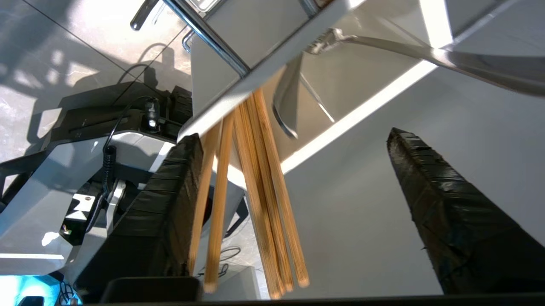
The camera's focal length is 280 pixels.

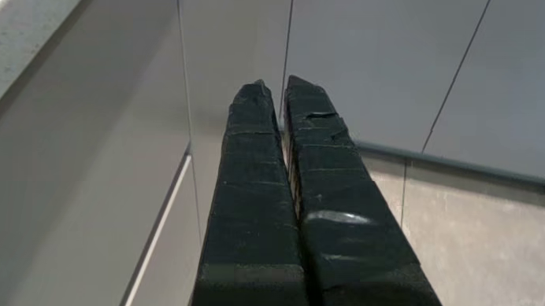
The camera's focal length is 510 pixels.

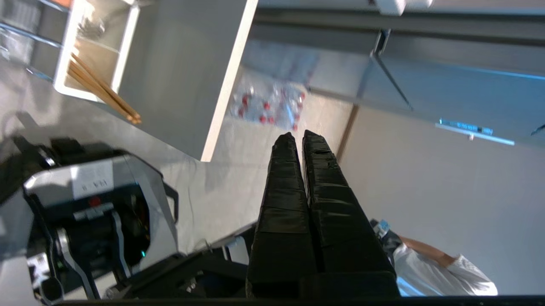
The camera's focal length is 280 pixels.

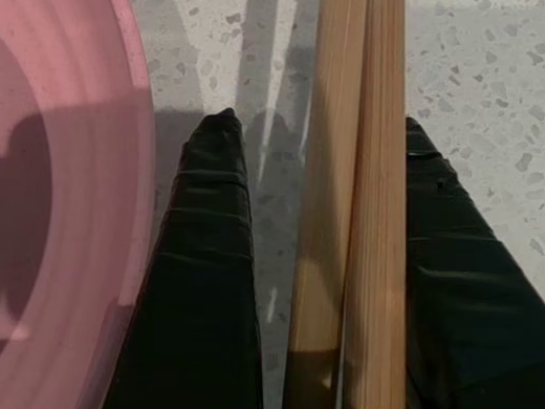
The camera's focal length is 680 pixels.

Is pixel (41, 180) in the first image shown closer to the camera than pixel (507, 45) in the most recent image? No
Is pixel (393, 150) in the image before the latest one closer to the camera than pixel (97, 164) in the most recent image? No
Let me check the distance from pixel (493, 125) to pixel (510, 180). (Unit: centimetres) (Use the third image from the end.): 21.5
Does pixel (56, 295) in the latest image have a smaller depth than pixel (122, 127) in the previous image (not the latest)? Yes
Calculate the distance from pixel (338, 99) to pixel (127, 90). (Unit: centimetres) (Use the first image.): 67.9
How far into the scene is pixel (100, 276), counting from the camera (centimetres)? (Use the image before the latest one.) 85.2
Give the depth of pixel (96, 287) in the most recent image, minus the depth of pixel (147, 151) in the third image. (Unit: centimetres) -96.6
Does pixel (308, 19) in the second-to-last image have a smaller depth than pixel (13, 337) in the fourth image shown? No
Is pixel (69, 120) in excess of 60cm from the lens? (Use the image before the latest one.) Yes
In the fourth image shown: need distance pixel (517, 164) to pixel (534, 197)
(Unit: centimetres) 0.8
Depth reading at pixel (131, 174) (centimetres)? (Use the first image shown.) 60.6
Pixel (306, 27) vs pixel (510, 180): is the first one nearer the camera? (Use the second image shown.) Yes
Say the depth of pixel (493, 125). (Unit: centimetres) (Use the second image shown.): 98.1
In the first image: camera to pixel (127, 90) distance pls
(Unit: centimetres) 71.1
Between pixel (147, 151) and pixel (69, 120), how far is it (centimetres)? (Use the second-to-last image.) 29.9
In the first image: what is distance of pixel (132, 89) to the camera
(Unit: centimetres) 71.3
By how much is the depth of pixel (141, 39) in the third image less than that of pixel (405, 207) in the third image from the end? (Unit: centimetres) 67.9
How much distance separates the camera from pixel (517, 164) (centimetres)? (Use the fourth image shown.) 15.3
